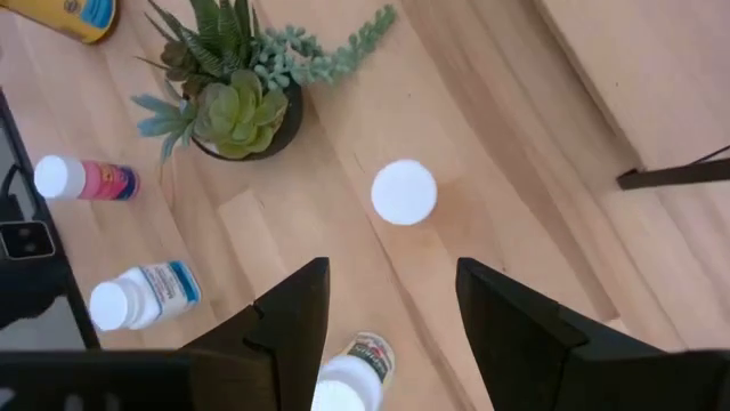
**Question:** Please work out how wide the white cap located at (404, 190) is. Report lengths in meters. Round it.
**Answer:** Around 0.04 metres across.

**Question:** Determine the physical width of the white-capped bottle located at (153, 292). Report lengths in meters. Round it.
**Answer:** Around 0.05 metres, I'd say.

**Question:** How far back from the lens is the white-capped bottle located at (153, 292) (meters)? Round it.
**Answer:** Depth: 0.32 metres.

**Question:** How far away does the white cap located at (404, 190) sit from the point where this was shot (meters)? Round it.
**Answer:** Approximately 0.25 metres.

